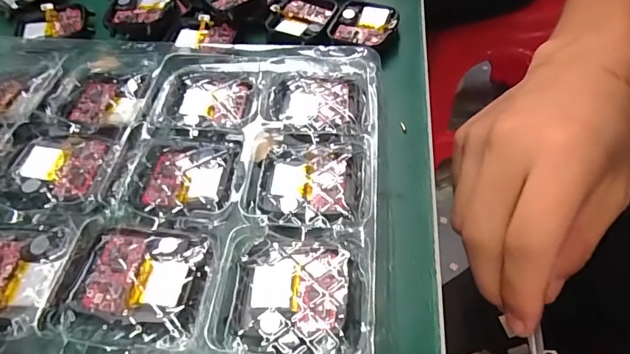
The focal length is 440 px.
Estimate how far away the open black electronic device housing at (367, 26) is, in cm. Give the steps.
Edges: (329, 25), (396, 30)
True span: about 4.1 cm
Span in pixels = sqrt((396 - 329)^2 + (30 - 25)^2) = 67 px
Depth = focal length * true span / span in pixels = 440 * 4.1 / 67 = 26.9 cm
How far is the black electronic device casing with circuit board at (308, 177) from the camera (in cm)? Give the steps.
Edges: (257, 187), (361, 187)
True span: about 4.6 cm
Span in pixels = 361 - 257 = 104 px
Depth = focal length * true span / span in pixels = 440 * 4.6 / 104 = 19.5 cm
